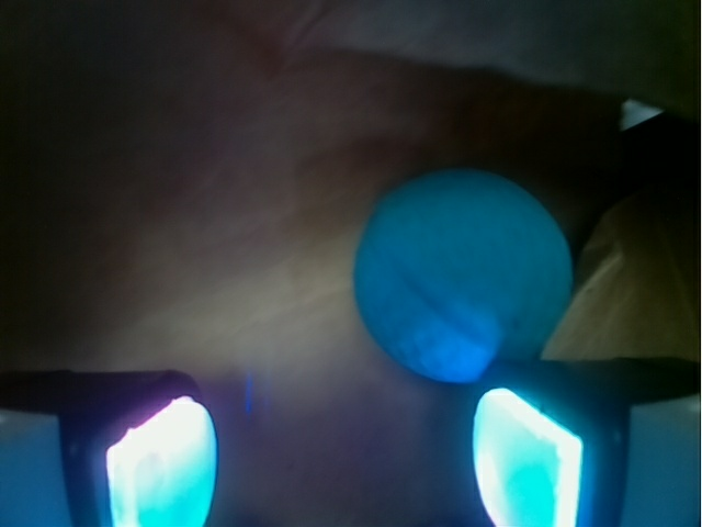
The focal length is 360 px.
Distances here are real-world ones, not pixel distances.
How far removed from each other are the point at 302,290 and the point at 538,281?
5.3cm

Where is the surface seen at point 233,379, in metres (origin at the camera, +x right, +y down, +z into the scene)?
(-0.024, 0.026, 0.086)

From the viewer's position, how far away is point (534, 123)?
9.1 centimetres

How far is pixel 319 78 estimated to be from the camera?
9.3 cm

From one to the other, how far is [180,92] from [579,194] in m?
0.108

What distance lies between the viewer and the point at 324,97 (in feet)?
0.304

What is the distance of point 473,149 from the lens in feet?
0.302

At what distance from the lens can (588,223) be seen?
9.0 cm

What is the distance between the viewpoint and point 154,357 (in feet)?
0.282

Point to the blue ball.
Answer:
(462, 287)

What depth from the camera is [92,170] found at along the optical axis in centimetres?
8.9

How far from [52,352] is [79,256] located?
0.025 metres

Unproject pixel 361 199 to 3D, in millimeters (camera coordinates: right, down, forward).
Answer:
(7, -18, 91)

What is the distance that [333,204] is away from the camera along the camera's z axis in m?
0.091
